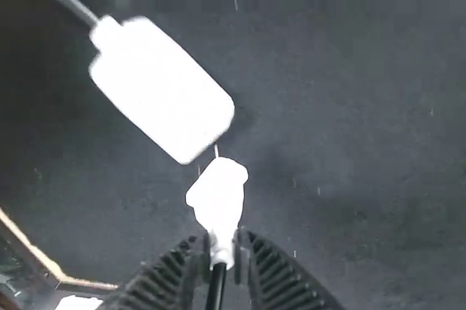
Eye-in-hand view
grip width for the white plug near (144, 72): 4 cm.
the white plug near (144, 72) depth: 15 cm.
